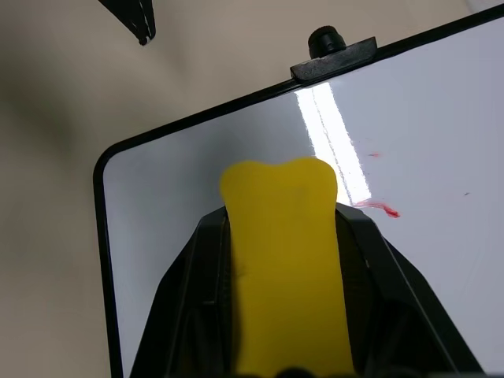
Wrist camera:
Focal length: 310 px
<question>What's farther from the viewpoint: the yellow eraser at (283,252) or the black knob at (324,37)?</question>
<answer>The black knob.</answer>
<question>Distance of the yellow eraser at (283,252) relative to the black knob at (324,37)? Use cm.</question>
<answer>8.6cm.</answer>
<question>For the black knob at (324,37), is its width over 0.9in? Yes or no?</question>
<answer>No.</answer>
